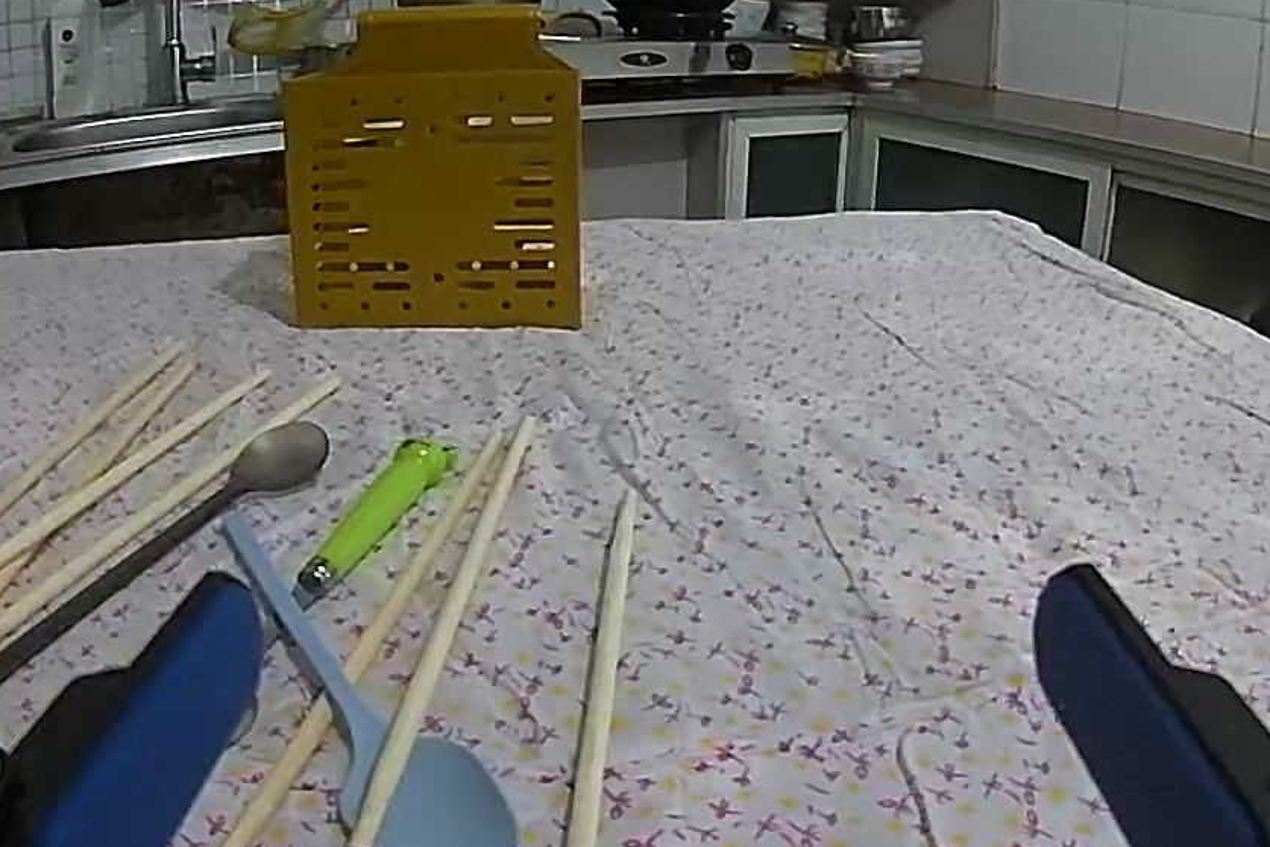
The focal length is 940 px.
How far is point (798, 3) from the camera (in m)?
2.157
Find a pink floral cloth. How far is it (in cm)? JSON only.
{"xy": [1021, 457], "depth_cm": 33.7}
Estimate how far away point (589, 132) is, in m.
1.473
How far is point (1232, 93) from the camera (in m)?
1.607
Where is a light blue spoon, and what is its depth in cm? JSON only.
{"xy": [377, 730], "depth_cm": 19.5}
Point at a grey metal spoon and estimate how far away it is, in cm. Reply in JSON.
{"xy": [157, 541], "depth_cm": 26.7}
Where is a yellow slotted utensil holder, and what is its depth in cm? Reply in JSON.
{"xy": [433, 195], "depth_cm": 45.7}
